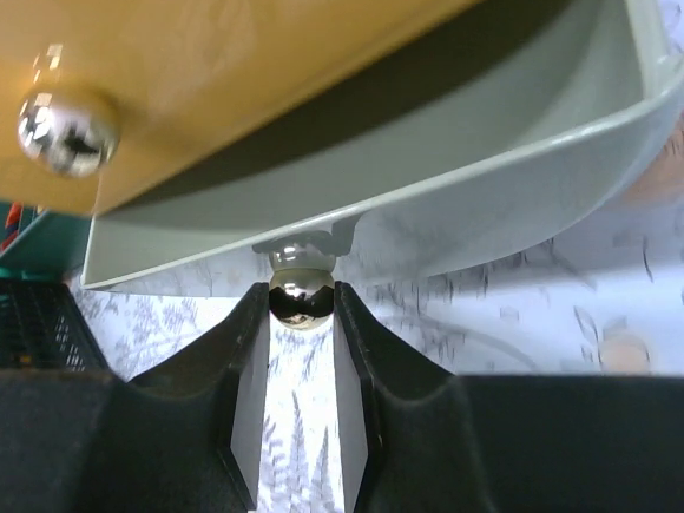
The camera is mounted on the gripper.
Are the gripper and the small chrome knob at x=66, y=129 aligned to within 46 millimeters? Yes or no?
no
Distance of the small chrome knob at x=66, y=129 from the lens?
104 millimeters
